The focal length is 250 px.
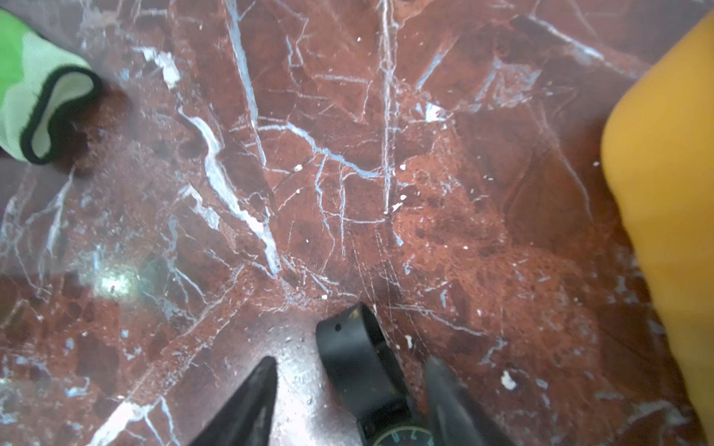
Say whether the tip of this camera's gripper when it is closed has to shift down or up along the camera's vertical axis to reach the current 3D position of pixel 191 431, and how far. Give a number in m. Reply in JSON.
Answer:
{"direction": "down", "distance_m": 0.046}

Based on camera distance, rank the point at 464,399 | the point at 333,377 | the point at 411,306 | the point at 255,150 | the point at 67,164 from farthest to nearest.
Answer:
1. the point at 67,164
2. the point at 255,150
3. the point at 411,306
4. the point at 333,377
5. the point at 464,399

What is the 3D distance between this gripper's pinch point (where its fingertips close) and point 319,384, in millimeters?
34

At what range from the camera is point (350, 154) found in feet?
0.459

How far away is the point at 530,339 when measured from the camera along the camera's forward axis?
0.108 m

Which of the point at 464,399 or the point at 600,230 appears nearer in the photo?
the point at 464,399

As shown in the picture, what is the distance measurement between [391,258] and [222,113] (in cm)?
13.5

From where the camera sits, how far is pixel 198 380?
129mm

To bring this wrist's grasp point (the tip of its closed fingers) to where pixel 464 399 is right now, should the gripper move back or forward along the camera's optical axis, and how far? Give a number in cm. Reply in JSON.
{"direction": "back", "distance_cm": 2.4}

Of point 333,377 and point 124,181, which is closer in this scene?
point 333,377

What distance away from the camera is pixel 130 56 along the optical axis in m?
0.187

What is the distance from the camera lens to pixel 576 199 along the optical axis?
11.6cm

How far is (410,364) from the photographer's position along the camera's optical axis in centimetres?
11.4

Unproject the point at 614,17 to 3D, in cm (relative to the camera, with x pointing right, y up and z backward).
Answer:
(13.7, 9.9, -12.9)

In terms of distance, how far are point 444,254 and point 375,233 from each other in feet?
0.114

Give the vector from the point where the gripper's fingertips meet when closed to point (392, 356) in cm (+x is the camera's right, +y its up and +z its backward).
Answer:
(1.9, -0.4, -1.6)

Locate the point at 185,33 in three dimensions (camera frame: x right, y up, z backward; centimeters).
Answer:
(-11.8, 12.9, -18.1)

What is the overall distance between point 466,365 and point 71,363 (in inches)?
8.45

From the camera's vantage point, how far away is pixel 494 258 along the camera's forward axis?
0.117 metres

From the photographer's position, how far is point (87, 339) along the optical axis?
146 mm

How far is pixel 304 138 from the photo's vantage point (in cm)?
14.7

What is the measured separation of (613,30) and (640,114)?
73 millimetres

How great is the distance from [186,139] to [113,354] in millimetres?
124

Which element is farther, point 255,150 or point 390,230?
point 255,150

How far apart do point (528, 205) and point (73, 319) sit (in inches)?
10.19

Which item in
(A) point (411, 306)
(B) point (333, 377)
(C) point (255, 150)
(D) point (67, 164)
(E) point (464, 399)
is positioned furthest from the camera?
(D) point (67, 164)

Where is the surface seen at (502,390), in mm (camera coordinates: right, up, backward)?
(65, -65, -106)
